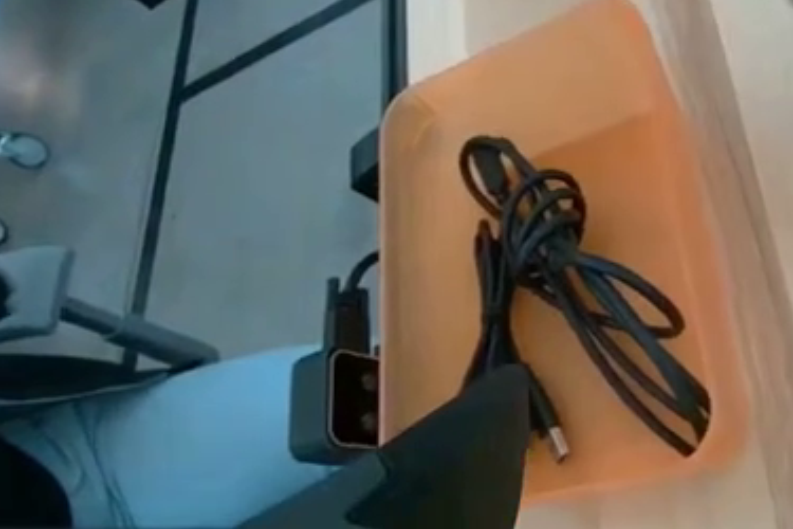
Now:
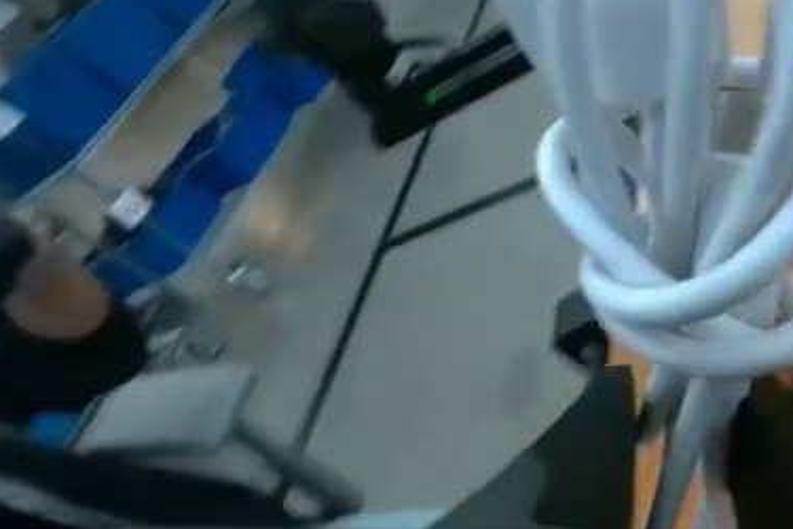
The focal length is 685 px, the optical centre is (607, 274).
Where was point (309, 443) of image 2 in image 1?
[146, 310]
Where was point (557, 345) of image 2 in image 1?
[354, 187]
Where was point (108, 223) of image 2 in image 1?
out of view
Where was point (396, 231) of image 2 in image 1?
[187, 82]
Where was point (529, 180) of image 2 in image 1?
[330, 10]
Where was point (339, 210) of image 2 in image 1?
[111, 60]
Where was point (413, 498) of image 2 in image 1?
[270, 348]
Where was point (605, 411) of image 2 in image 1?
on the gripper
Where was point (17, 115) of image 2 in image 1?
out of view
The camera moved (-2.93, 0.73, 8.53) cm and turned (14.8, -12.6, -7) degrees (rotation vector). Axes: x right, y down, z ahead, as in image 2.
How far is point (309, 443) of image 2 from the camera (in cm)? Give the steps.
In image 1: (146, 310)
Lens distortion: small
With the camera's turn undone = (146, 310) rotated by (-14.8, 12.6, 7) degrees = (317, 435)
Disparity in x = 317 - 309 = 8 px, too small to triangulate
Estimated depth ≈ 187.2 cm
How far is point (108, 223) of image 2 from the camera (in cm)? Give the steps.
In image 1: out of view, so can't triangulate
Estimated depth ≈ 250.6 cm
